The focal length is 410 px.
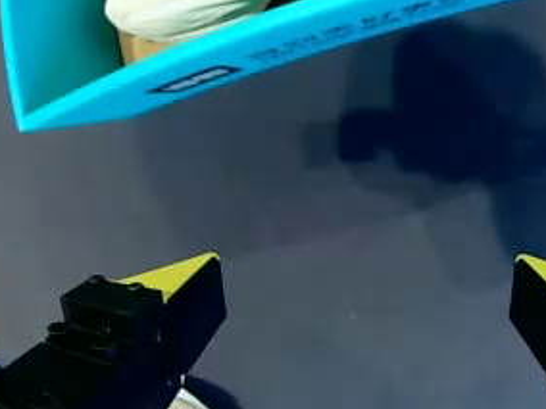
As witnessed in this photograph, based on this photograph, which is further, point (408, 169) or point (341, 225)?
point (341, 225)

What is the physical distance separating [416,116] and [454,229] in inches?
3.97

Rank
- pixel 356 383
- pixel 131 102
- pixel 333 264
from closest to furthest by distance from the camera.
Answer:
1. pixel 131 102
2. pixel 333 264
3. pixel 356 383

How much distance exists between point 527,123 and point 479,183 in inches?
2.49

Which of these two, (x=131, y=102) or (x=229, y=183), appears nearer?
(x=131, y=102)

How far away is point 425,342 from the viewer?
348 millimetres

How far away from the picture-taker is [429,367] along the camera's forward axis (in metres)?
0.35

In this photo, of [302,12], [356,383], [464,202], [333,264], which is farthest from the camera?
[356,383]

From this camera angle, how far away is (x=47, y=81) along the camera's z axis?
0.24 m

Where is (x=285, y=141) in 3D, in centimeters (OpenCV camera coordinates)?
(1.0, -5.1, 32.3)

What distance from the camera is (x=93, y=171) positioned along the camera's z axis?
1.254ft

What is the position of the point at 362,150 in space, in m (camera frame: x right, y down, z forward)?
(0.070, -0.042, 0.310)

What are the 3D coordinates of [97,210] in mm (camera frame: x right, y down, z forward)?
(-183, 14, 394)

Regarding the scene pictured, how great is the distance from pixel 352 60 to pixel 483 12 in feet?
0.37

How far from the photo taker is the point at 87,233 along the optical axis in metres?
0.41

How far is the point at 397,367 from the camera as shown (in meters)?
0.36

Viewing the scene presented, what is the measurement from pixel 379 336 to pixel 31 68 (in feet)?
1.17

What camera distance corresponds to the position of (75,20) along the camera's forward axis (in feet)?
0.92

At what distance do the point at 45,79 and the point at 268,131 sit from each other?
0.592 ft

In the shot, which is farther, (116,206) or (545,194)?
(116,206)

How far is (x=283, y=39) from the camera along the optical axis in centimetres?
20.5

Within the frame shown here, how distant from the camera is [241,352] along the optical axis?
39.8 centimetres

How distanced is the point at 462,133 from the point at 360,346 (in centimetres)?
21.7
